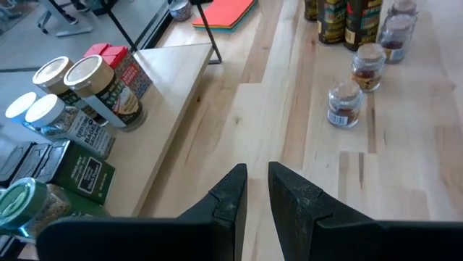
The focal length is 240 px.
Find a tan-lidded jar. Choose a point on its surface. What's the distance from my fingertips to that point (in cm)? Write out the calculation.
Where the fingertips would meet: at (254, 173), depth: about 11.0 cm
Tan-lidded jar: at (90, 79), depth: about 29.6 cm
Ahead = object depth - fingertip depth = 29.6 - 11.0 = 18.6 cm
Right of the fingertips: about -19.1 cm
Down from the fingertips: about -8.7 cm
Straight-line distance = sqrt(ahead^2 + right^2 + down^2) = sqrt(18.6^2 + (-19.1)^2 + (-8.7)^2) = 28.0 cm
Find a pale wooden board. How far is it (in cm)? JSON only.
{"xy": [172, 64], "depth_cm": 45.6}
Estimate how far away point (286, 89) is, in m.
0.394
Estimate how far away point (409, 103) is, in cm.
31.5
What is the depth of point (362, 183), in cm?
27.6
